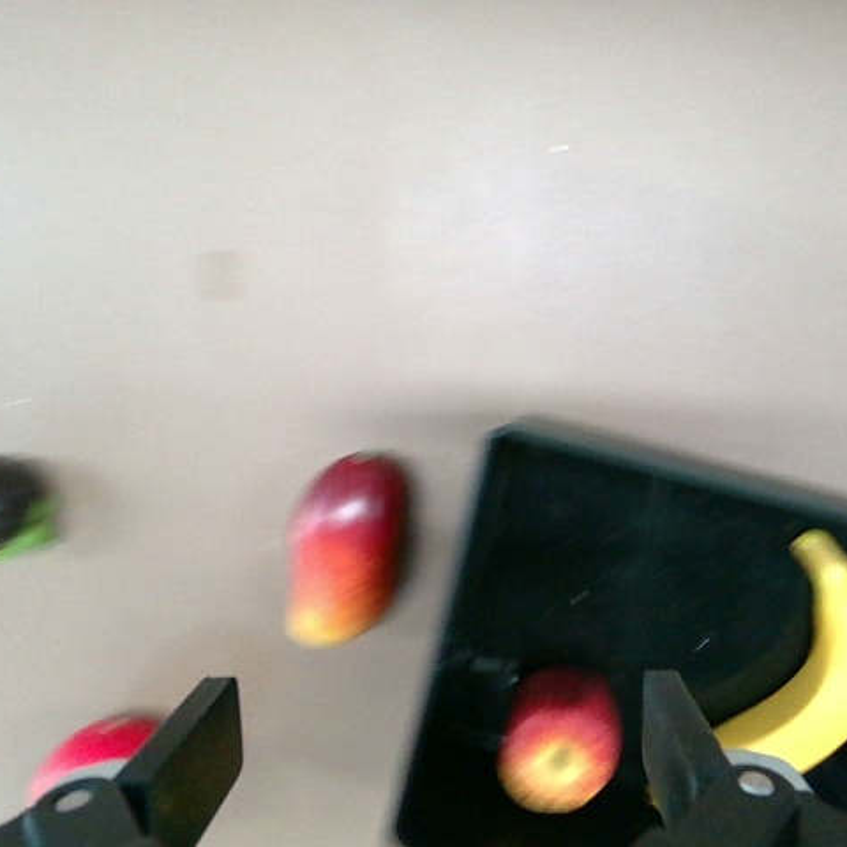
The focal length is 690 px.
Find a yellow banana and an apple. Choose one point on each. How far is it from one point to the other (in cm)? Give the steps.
Yellow banana: at (814, 713), depth: about 37.9 cm
Apple: at (560, 750), depth: about 38.5 cm
Offset in the image plane: about 14.3 cm
Depth offset = 38.5 - 37.9 = 0.6 cm
Total distance = sqrt(offset in the image plane^2 + depth offset^2) = sqrt(14.3^2 + 0.6^2) = 14.3 cm
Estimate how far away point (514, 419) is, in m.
0.415
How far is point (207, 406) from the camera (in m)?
0.431
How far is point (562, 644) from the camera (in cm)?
44.1
